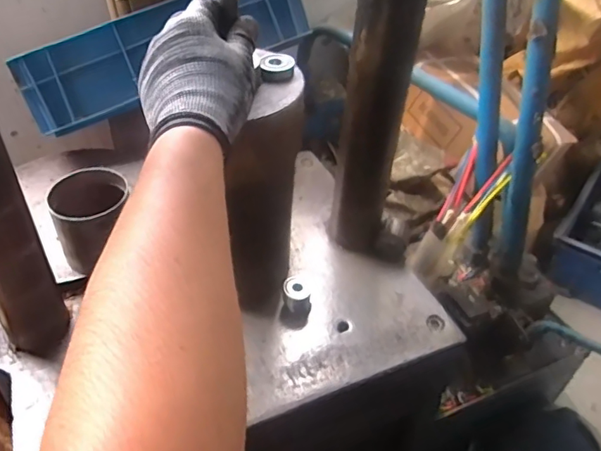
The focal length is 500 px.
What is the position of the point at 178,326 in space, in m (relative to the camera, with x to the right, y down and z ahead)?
(-0.052, 0.043, 0.214)

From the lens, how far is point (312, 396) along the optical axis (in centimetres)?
51.7

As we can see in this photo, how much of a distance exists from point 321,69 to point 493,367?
1.890ft

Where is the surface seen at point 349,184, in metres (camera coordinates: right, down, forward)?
(0.057, -0.049, 0.603)

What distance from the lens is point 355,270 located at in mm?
634

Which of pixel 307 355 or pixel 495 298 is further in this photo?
pixel 495 298

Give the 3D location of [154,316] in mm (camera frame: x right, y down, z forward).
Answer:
(-63, 39, 214)

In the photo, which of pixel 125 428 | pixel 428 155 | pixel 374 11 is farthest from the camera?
pixel 428 155

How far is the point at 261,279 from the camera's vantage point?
562mm

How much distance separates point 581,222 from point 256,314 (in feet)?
3.259

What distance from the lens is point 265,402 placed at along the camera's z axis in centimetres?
50.4

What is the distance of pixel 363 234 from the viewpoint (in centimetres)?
64.0

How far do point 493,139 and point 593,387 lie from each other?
64.2 cm

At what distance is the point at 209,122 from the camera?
13.04 inches

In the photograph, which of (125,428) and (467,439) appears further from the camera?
(467,439)

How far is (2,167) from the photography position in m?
0.401

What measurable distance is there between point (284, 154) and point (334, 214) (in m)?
0.198

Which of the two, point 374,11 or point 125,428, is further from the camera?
point 374,11

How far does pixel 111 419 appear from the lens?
0.176 meters

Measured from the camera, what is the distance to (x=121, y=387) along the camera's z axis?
7.31 inches

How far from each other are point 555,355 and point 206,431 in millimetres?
736

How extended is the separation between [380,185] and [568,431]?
18.17 inches

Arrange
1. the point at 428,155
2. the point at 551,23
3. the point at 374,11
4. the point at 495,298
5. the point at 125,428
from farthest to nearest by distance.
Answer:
1. the point at 428,155
2. the point at 495,298
3. the point at 551,23
4. the point at 374,11
5. the point at 125,428
